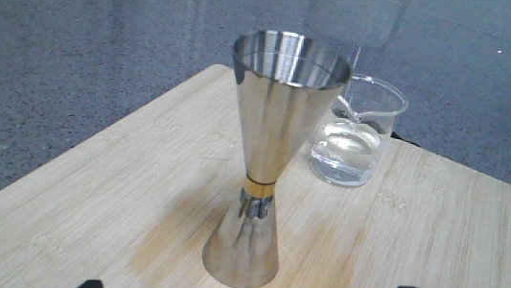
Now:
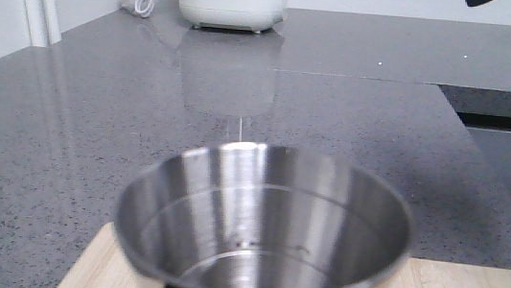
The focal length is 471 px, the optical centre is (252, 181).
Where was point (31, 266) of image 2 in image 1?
[159, 77]
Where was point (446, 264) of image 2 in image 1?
[450, 161]
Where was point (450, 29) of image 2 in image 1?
out of view
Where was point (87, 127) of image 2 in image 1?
[219, 4]
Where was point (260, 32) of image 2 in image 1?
out of view
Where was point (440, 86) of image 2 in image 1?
out of view
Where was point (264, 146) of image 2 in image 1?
moved
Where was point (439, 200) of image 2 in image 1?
[481, 132]
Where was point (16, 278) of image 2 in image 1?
[149, 80]
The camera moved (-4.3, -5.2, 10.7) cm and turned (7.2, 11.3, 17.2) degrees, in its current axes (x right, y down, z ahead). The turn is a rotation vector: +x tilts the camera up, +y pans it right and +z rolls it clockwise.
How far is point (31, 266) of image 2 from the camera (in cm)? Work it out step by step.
In image 1: (159, 77)
Lens distortion: small
Without the rotation = (159, 77) rotated by (-7.2, -11.3, -17.2) degrees = (41, 180)
Disparity in y = 180 − 266 = -86 px
Pixels from centre = 180 − 181 = -1 px
Depth = (focal length × move down − pixels from centre × move ahead) / disparity = (471 × (-5.2) − (-1) × 10.7) / (-86) = (-2449.2 − (-10.7)) / (-86) = -2438.5 / (-86) = 28.4 cm
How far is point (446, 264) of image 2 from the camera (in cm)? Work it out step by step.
In image 1: (450, 161)
Lens distortion: small
Without the rotation = (450, 161) rotated by (-7.2, -11.3, -17.2) degrees = (343, 178)
Disparity in x = 343 − 446 = -103 px
Pixels from centre = 343 − 252 = 91 px
Depth = (focal length × move right − pixels from centre × move ahead) / disparity = (471 × (-4.3) − 91 × 10.7) / (-103) = (-2025.3 − 973.7) / (-103) = -2999 / (-103) = 29.1 cm
